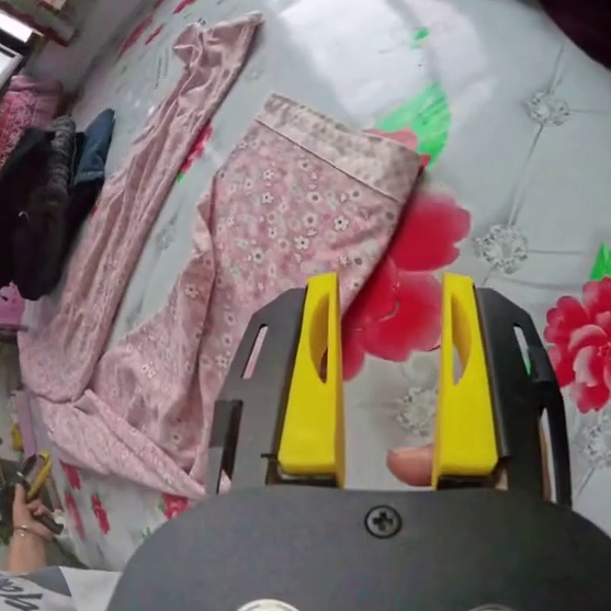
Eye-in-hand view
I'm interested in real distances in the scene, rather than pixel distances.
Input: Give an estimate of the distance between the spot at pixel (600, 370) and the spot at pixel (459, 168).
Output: 6.6 inches
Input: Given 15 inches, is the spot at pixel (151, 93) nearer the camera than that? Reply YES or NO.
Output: NO
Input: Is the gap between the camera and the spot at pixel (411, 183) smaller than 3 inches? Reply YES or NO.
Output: NO
